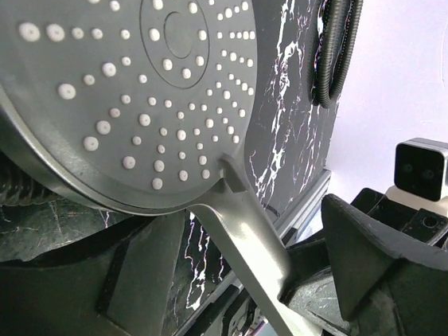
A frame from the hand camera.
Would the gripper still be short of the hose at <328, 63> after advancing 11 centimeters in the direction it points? Yes
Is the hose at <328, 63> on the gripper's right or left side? right
